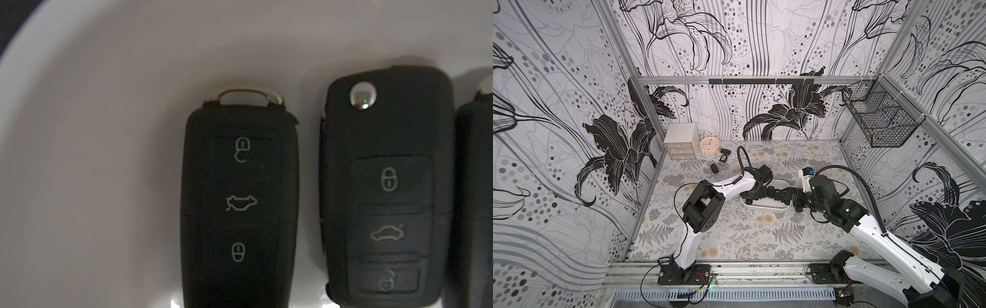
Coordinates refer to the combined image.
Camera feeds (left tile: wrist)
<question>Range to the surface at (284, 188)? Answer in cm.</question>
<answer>approx. 9.3 centimeters</answer>
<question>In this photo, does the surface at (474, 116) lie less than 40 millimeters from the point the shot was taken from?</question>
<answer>no</answer>
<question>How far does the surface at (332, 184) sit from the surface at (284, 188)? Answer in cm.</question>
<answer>approx. 1.3 centimeters</answer>
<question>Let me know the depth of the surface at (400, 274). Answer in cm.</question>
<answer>approx. 9.4 centimeters</answer>
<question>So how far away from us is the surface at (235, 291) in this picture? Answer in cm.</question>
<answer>approx. 9.4 centimeters</answer>
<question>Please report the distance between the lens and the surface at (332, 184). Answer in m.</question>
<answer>approx. 0.092 meters</answer>
